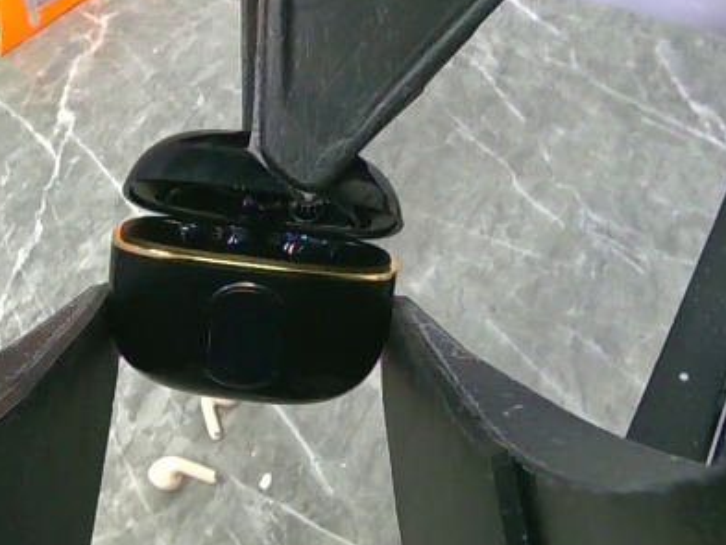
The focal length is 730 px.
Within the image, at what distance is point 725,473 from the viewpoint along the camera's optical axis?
0.043 meters

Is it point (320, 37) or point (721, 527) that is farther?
point (320, 37)

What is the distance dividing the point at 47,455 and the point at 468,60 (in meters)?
0.535

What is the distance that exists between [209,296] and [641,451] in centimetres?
7.5

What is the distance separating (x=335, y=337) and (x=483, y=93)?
0.456 m

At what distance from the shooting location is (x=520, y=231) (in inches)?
18.13

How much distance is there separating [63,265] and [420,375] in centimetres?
37.4

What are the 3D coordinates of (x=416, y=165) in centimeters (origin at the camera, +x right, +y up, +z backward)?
(3.6, 7.3, -49.7)

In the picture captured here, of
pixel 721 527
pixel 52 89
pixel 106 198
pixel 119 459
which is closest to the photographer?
pixel 721 527

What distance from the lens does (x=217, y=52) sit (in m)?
0.581

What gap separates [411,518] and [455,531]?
3.1 cm

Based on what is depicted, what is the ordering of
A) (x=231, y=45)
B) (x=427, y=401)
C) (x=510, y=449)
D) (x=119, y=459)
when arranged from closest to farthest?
(x=510, y=449), (x=427, y=401), (x=119, y=459), (x=231, y=45)

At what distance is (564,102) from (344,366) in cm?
46.3

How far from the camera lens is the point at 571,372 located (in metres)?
0.396

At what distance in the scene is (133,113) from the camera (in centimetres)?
52.6

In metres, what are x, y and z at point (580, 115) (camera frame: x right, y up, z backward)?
(0.158, 0.115, -0.539)

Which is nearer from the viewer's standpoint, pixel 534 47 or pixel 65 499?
pixel 65 499

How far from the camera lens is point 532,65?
578 millimetres

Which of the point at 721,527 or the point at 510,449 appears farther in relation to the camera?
the point at 510,449

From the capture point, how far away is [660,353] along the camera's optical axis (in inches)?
16.04

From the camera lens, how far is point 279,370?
0.435 ft

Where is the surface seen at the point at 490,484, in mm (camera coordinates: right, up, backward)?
(12, -21, -75)

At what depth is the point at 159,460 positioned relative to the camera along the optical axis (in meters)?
0.338
